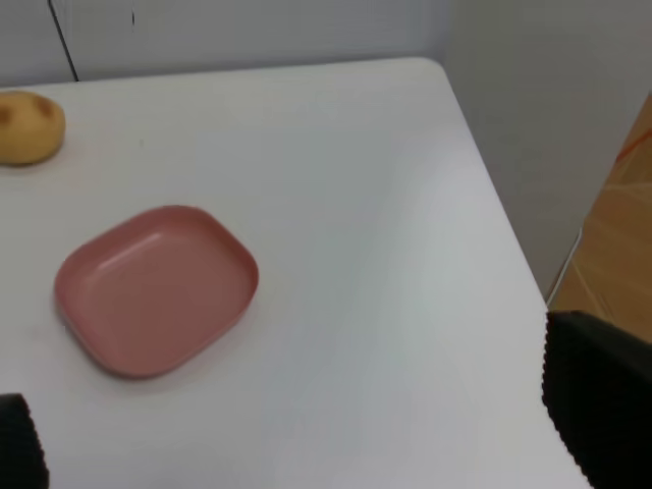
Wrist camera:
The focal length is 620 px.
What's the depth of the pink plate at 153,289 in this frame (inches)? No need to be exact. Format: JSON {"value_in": 19}
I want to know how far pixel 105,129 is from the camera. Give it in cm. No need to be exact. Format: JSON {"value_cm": 60}
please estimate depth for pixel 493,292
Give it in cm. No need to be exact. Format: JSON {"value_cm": 48}
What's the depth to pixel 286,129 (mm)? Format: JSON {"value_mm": 606}
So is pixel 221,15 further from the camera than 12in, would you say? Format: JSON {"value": true}
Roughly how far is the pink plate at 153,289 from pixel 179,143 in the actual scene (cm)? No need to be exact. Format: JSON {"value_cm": 17}
